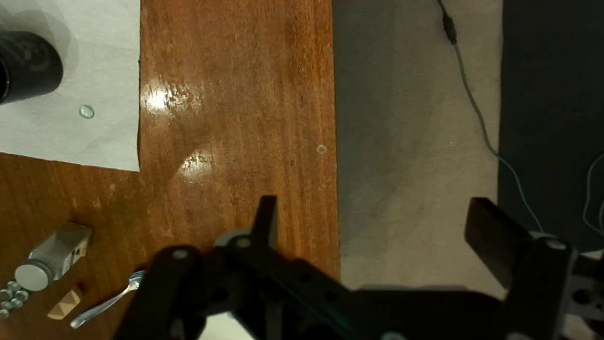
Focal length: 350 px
Input: Which of these is closer to the viewer: the floor at column 416, row 155 or the wooden table at column 244, row 121? Tell me briefly.
Output: the wooden table
Input: how far away is point column 501, row 260 from the camera in this shot
Tell me briefly.
Output: Roughly 132 mm.
Input: What is the depth value of point column 344, row 188? Tell me briefly.
Output: About 1376 mm.
